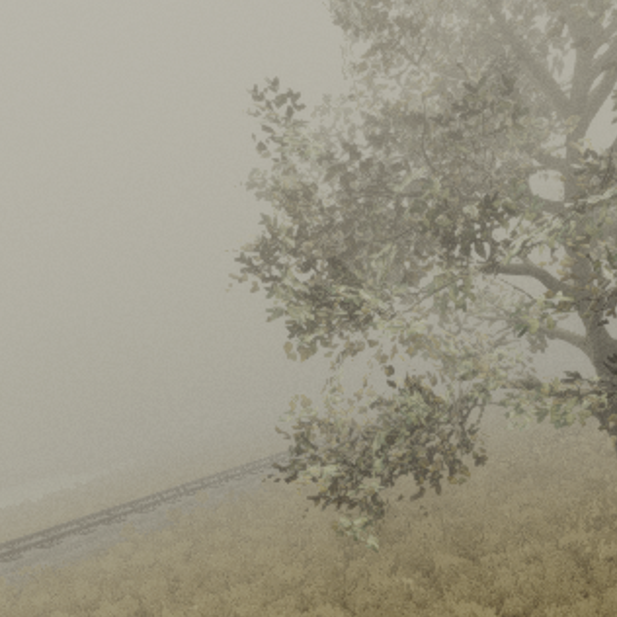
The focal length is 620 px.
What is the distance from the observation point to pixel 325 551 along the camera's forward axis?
12.3 m

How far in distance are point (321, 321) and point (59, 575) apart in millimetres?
9172

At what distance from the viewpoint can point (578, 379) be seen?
423 inches

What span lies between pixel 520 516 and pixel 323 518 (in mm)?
5466

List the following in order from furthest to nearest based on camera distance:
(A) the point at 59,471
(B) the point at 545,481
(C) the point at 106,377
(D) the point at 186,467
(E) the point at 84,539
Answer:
(C) the point at 106,377 → (A) the point at 59,471 → (D) the point at 186,467 → (E) the point at 84,539 → (B) the point at 545,481

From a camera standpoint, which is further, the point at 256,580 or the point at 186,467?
the point at 186,467

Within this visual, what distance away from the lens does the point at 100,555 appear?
15.9 meters

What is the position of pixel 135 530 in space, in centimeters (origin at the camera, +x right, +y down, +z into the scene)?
(-520, 672, 1775)

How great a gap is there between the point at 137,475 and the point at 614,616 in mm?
30974

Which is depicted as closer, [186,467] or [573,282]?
[573,282]

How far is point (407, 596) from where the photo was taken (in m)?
9.75

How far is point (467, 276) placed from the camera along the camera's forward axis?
9905 millimetres

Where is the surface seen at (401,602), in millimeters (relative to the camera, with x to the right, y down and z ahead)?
(1426, 4538, 9043)

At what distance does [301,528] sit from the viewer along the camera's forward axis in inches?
620

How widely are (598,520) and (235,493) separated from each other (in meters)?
13.3

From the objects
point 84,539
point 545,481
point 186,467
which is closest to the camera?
point 545,481

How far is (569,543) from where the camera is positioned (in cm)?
1061

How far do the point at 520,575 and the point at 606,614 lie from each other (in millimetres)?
1931

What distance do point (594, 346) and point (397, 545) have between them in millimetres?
5288

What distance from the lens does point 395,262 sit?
12335mm

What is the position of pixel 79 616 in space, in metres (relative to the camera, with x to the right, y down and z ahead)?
(-4.37, 5.87, 10.92)

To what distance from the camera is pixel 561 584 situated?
8.39m
